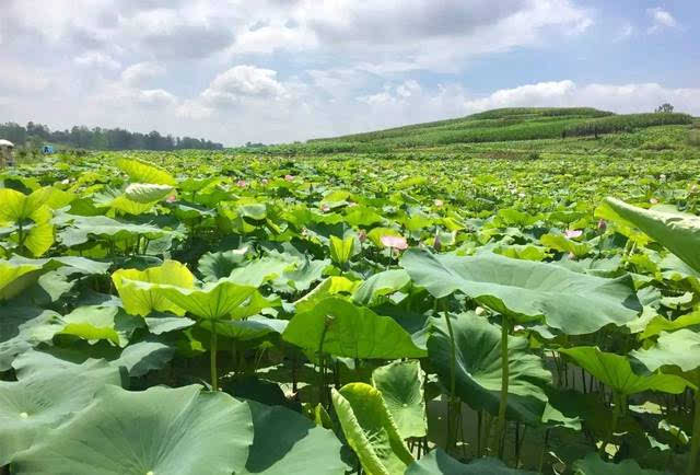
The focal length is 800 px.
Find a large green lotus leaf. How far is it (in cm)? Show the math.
Location: (528, 289)
Endpoints: (401, 265), (638, 311)
Size in the image = √((638 − 401)² + (311 − 265)²) = 241 px
Real size ≈ 53.0 cm
Distance = focal length × real size / size in the image = 800 × 53.0 / 241 = 175.9 cm
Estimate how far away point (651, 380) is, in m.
1.786
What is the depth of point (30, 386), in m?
1.706
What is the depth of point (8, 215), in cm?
259.9
